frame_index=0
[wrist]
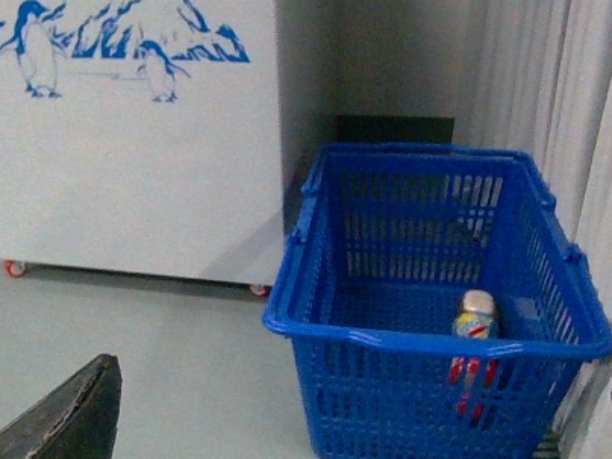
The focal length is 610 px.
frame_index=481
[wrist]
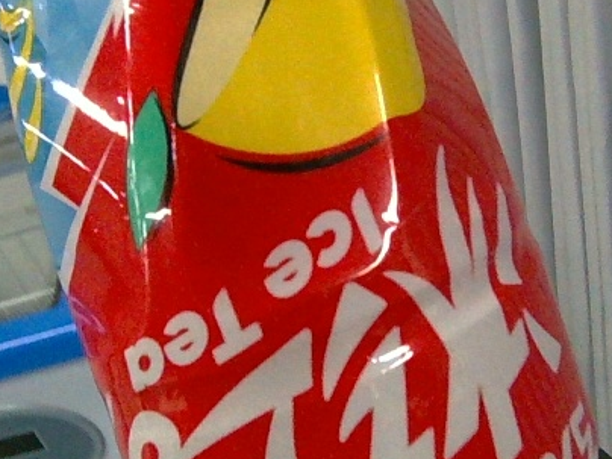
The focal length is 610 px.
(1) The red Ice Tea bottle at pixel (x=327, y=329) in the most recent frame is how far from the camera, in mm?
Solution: 60 millimetres
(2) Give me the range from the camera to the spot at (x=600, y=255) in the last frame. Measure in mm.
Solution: 506 millimetres
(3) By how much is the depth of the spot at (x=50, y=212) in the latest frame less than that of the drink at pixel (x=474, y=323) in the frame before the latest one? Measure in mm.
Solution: 740 millimetres
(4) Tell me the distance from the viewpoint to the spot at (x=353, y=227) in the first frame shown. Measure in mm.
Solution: 943 millimetres
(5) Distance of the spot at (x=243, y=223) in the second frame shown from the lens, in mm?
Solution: 61 millimetres
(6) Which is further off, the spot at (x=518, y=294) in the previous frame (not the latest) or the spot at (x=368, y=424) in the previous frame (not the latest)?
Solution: The spot at (x=518, y=294) in the previous frame (not the latest)
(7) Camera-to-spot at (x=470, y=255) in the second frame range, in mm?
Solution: 63 millimetres
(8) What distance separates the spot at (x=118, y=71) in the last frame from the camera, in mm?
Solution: 62 millimetres
